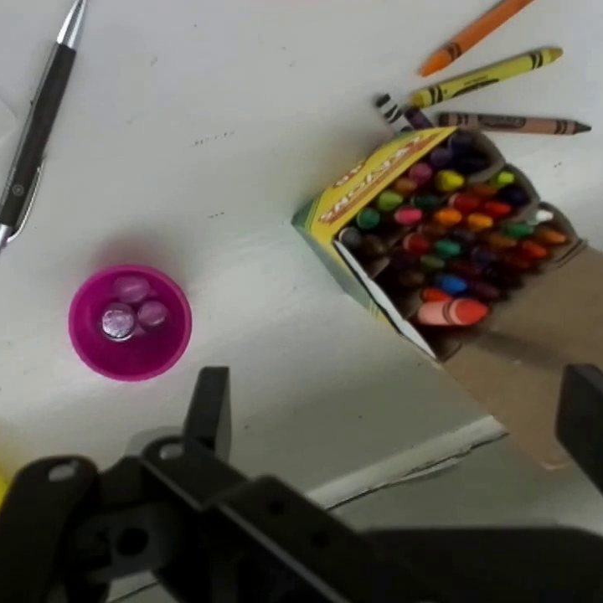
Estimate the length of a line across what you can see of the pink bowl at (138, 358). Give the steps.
Real size ≈ 5.9 cm
Edge pixels: (69, 323), (191, 323)
Size in the image = 191 − 69 = 122 px
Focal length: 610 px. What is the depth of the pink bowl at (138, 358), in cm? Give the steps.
Distance from the camera = focal length × real size ÷ size in the image = 610 × 5.9 ÷ 122 = 29.5 cm
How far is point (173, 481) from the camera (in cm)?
10.7
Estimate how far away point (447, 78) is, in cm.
33.3
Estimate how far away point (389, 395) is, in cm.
37.3
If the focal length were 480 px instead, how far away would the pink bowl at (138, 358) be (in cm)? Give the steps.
Distance from the camera = focal length × real size ÷ size in the image = 480 × 5.9 ÷ 122 = 23.2 cm
